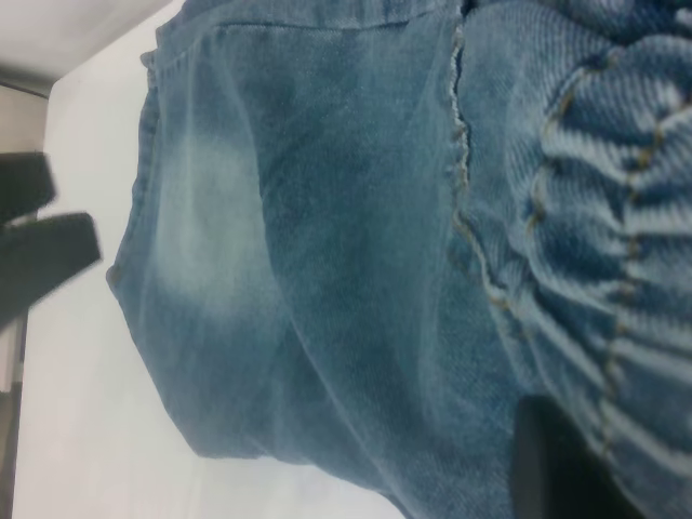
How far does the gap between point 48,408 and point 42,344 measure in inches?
3.03

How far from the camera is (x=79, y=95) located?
0.686 metres

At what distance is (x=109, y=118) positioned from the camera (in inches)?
23.41

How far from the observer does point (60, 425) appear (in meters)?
0.676

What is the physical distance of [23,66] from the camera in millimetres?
846

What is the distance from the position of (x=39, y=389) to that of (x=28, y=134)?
13.84 inches

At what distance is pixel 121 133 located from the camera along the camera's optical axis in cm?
56.5

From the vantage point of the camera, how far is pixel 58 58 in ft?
2.641

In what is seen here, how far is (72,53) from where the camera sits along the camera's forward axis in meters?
0.784

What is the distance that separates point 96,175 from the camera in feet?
2.044

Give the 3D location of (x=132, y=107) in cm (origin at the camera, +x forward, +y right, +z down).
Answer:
(54.1, -16.9, -12.9)

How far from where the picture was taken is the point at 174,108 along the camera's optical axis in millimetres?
358

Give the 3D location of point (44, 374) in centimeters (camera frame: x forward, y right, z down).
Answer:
(73.9, -32.8, 12.3)

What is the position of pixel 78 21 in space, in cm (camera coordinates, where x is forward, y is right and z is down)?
(69.8, -27.5, -25.7)

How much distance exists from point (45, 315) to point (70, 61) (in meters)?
0.311
